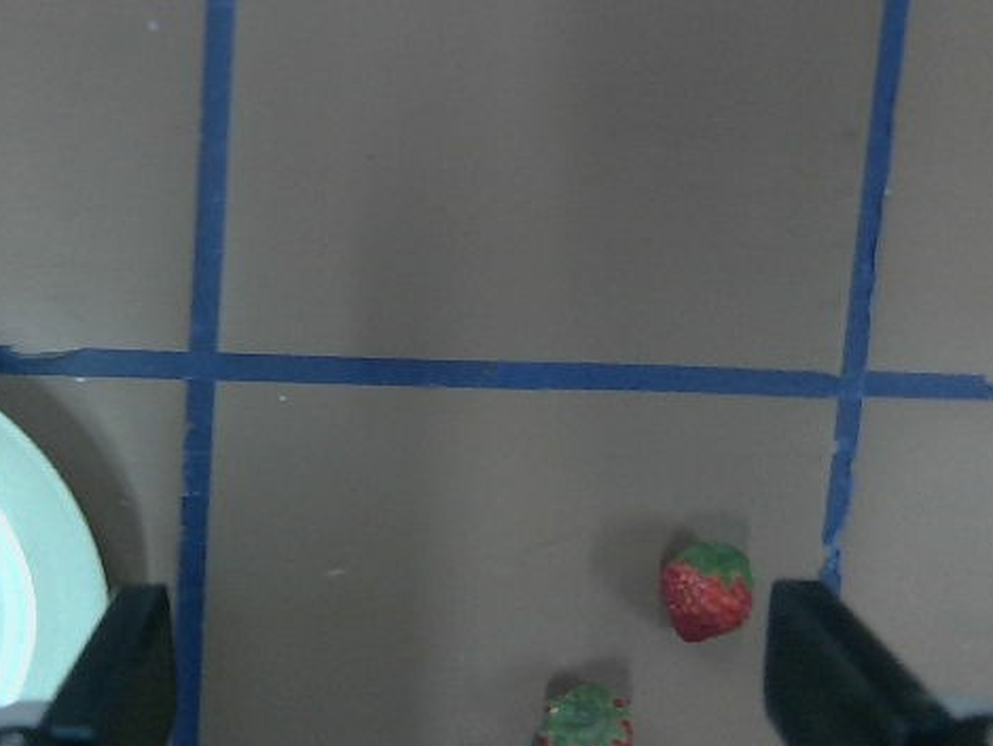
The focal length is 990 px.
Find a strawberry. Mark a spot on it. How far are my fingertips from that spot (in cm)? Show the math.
Where the fingertips would meet: pixel (467, 610), depth ~ 15.9 cm
Strawberry: pixel (706, 579), depth ~ 34.6 cm
Forward = object depth - fingertip depth = 34.6 - 15.9 = 18.7 cm
Right of the fingertips ~ 9.7 cm
Down from the fingertips ~ 3.5 cm
Distance = sqrt(forward**2 + right**2 + down**2) = sqrt(18.7**2 + 9.7**2 + 3.5**2) = 21.4 cm
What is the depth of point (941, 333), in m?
0.370
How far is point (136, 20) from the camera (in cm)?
32.6
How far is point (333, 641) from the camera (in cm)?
35.9
